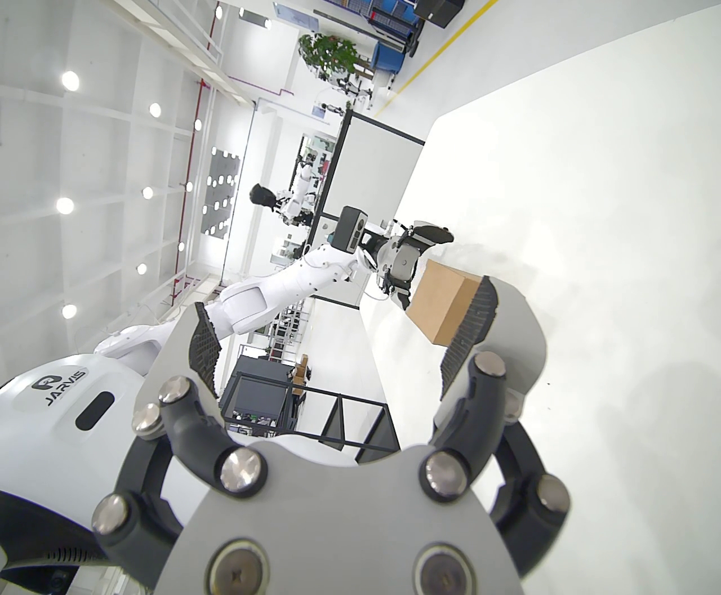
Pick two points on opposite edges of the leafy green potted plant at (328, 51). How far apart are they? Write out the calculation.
True size: about 68.0 cm
Edge pixels: (328, 35), (328, 78)
Apparent size = 78 - 35 = 43 px
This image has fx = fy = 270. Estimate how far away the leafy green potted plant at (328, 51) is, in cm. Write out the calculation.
Distance = focal length * true size / apparent size = 270 * 68.0 / 43 = 427.0 cm
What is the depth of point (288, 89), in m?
5.42
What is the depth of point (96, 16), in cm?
316.6
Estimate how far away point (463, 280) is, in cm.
31.5
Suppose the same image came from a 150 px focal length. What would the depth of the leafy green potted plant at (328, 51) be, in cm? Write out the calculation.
Distance = focal length * true size / apparent size = 150 * 68.0 / 43 = 237.2 cm
